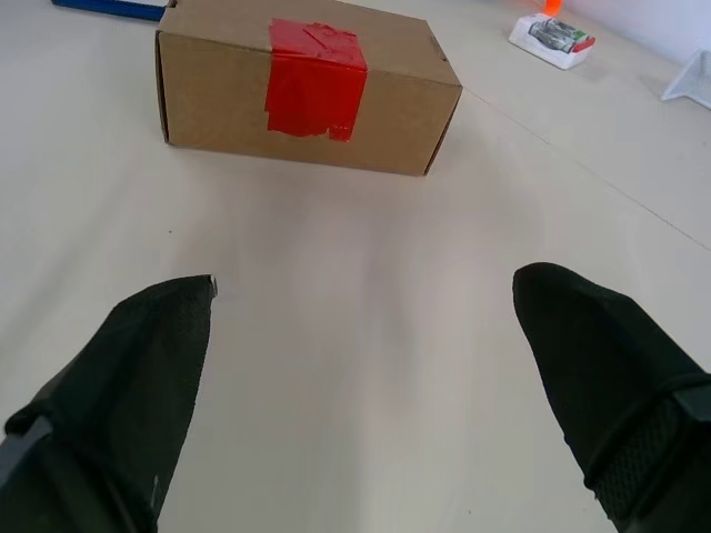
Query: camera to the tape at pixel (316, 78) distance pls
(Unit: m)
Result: 0.22
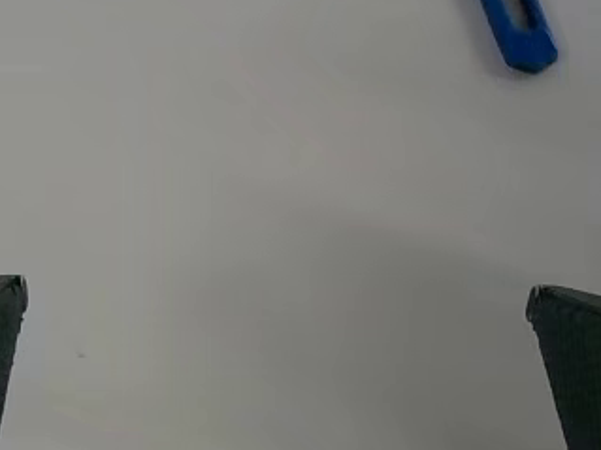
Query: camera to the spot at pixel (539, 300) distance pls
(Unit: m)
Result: 0.11
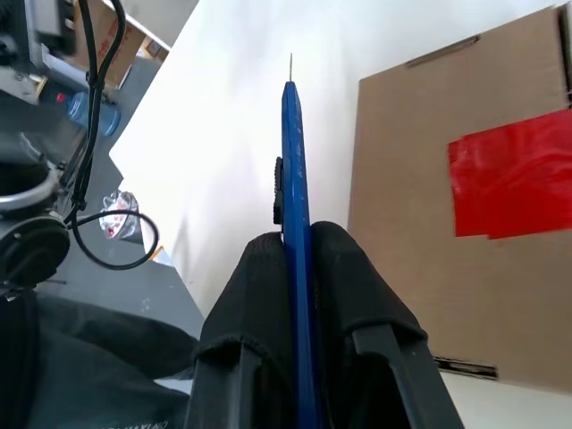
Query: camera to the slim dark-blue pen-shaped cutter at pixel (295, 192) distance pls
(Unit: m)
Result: 0.09
